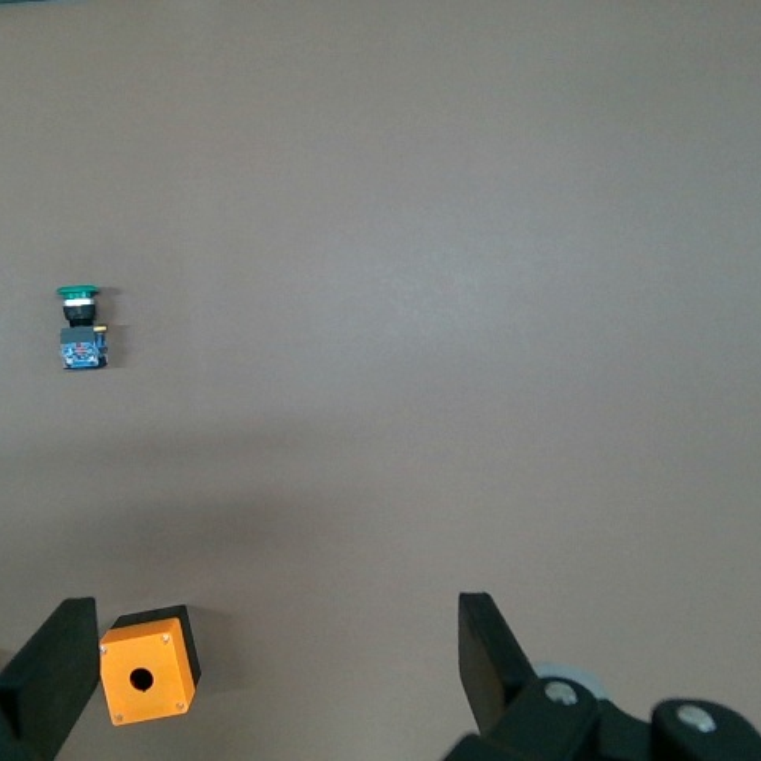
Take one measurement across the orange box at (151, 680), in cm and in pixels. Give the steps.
Physical size ≈ 9.5 cm
Edges: (139, 614), (158, 717)
Size in pixels = √((158 − 139)² + (717 − 614)²) = 105 px
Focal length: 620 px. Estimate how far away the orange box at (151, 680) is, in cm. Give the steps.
Depth = focal length × physical size / size in pixels = 620 × 9.5 / 105 = 56.1 cm
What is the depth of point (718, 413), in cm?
59.8
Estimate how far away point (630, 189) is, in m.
0.59
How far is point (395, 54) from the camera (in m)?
0.58
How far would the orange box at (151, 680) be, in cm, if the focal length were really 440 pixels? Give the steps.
Depth = focal length × physical size / size in pixels = 440 × 9.5 / 105 = 39.8 cm
